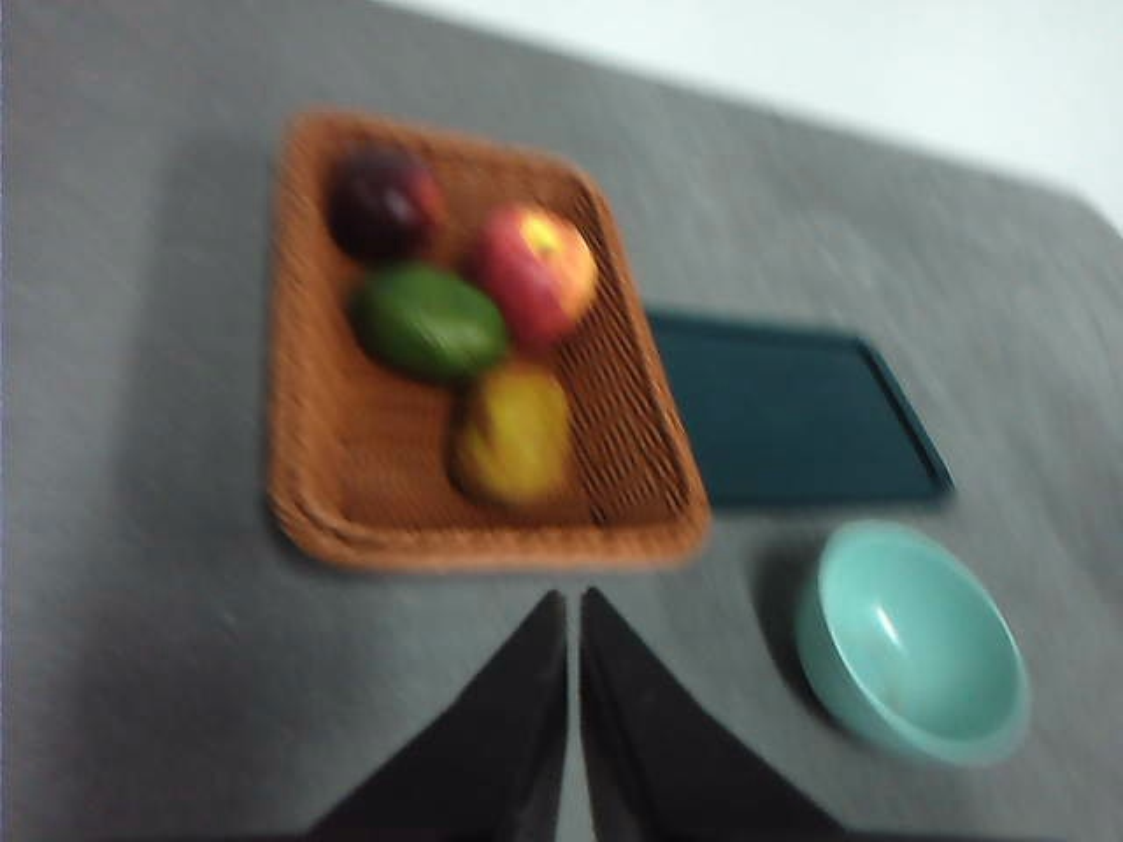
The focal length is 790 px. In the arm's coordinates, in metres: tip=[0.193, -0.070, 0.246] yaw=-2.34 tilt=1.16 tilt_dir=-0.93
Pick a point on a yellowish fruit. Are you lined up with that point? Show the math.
Yellowish fruit: pixel (515, 432)
Going straight down, the gripper lands: below the image
Offset right in the image ≈ 0.026 m
Offset up in the image ≈ 0.188 m
Image right, in the arm's axes = (cos(yaw), sin(yaw)) = (cos(-2.34), sin(-2.34)) = (-0.696, -0.718)
Image up, in the arm's axes = (-sin(yaw), cos(yaw)) = (0.718, -0.696)
Move = offset right × image right + offset up × image up = 0.026 × (-0.696, -0.718) + 0.188 × (0.718, -0.696) = (0.117, -0.150) m
Goal = tip + move = (0.193, -0.070) + (0.117, -0.150) = (0.310, -0.220) m
Length of the move = √(0.117² + (-0.150)²) = 0.190 m
Lined up (within 0.02 m)? 0.190 ≥ 0.02, so no
